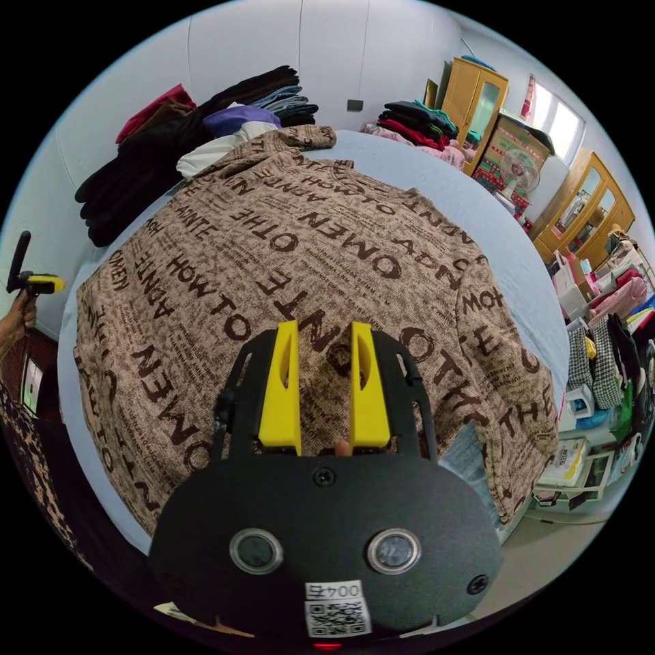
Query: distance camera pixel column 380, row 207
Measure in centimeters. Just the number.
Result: 26.0
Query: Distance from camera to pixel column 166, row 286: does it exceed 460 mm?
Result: No
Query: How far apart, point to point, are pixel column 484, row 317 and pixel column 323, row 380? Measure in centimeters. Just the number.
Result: 20.2
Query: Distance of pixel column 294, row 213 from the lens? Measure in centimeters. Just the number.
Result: 24.2
